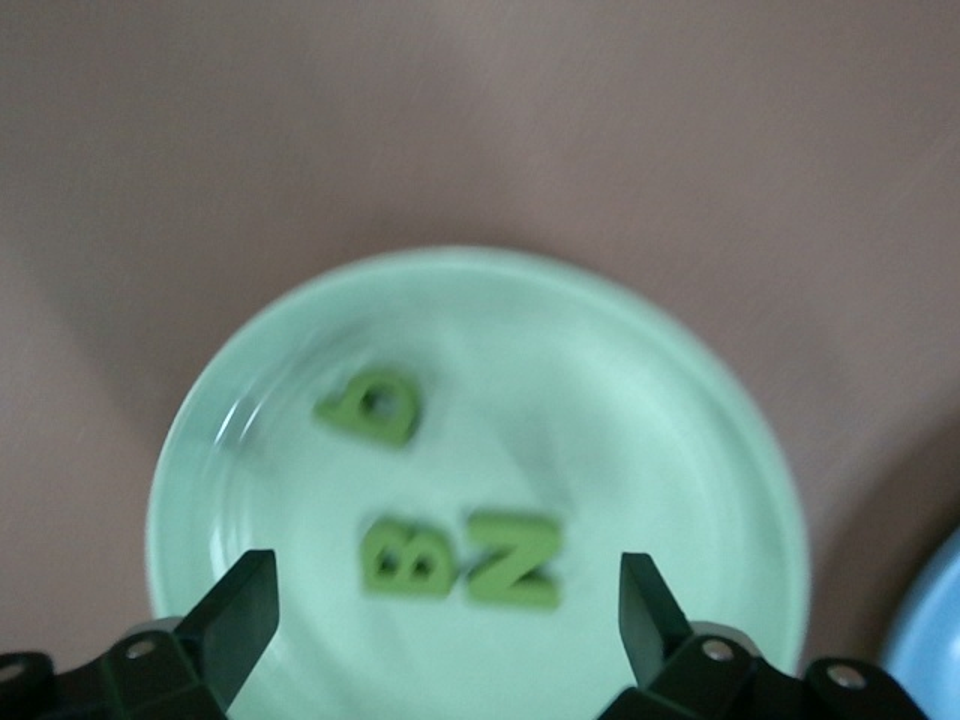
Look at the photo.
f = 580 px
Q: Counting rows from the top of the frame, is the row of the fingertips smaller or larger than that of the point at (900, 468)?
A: The row number is larger for the fingertips.
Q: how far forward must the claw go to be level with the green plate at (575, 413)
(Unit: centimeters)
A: It's 2.1 cm.
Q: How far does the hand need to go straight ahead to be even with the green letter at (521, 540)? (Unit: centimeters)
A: 1.7 cm in the pointing direction.
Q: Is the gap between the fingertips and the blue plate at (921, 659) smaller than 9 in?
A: yes
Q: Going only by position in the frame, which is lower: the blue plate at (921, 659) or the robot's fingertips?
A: In the frame, the blue plate at (921, 659) appears lower than the robot's fingertips.
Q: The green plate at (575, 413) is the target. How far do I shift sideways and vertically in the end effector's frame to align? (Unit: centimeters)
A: It's 3.8 cm to the right and 4.6 cm up in the gripper's frame.
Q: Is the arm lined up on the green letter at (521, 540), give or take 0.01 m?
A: no
